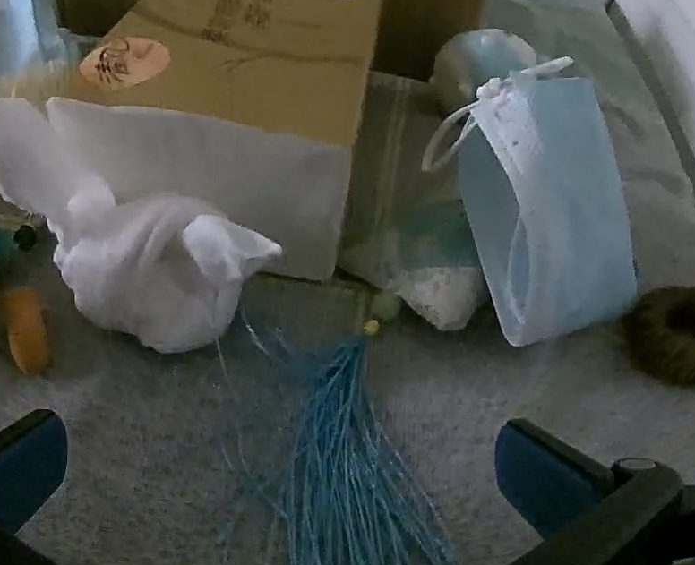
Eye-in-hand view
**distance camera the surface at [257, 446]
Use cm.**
About 18.0 centimeters from the camera.

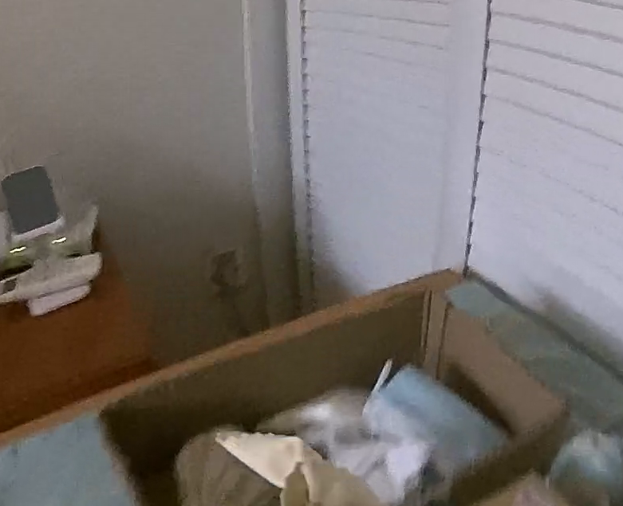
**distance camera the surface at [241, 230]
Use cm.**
About 103.6 centimeters from the camera.

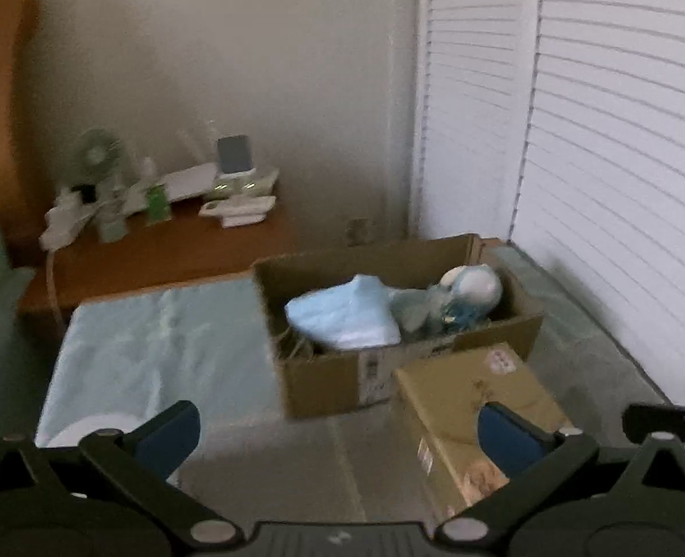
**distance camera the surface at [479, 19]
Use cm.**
About 60.4 centimeters from the camera.

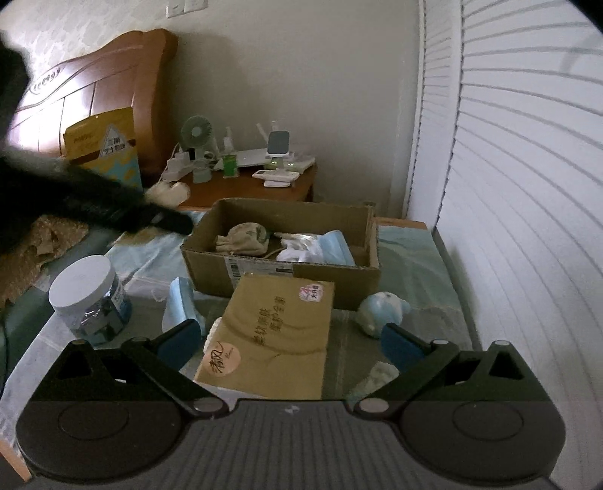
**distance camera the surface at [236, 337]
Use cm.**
About 21.5 centimeters from the camera.

